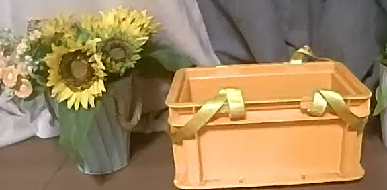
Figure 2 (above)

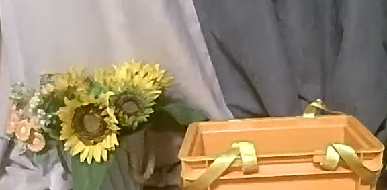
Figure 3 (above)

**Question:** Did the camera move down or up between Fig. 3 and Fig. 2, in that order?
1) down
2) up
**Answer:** 1) down

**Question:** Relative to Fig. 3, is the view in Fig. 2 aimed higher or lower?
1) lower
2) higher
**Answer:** 1) lower

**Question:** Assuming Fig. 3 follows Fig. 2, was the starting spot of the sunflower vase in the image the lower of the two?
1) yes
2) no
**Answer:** 2) no

